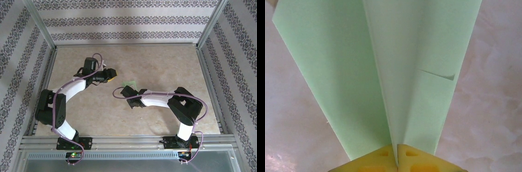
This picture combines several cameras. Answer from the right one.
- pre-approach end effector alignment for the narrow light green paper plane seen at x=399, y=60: 0 cm to the right / 4 cm up.
